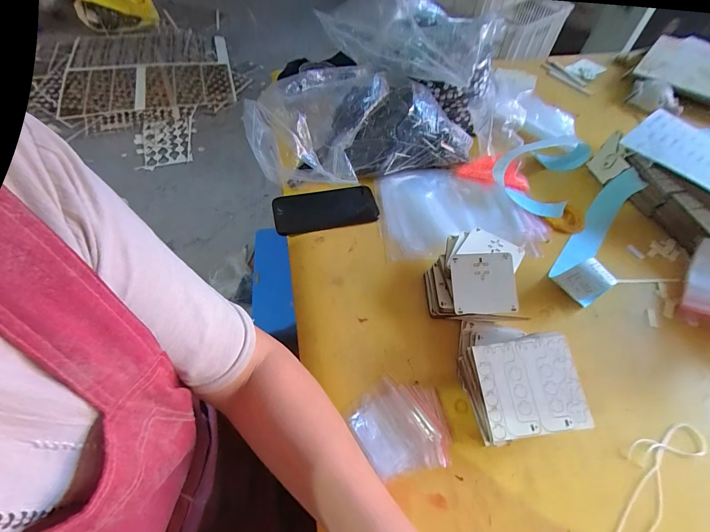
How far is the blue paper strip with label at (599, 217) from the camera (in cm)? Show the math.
Edge pixels: (643, 181), (569, 296)
Actual size ≈ 20.5 cm
Size in the image = sqrt((643 - 569)^2 + (296 - 181)^2) = 137 px
Focal length ≈ 340 px
Distance from the camera = focal length * actual size / size in the image = 340 * 20.5 / 137 = 50.9 cm
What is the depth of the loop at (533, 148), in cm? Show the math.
Edge pixels: (493, 179), (584, 144)
Actual size ≈ 16.7 cm
Size in the image = sqrt((584 - 493)^2 + (179 - 144)^2) = 97 px
Distance from the camera = focal length * actual size / size in the image = 340 * 16.7 / 97 = 58.5 cm
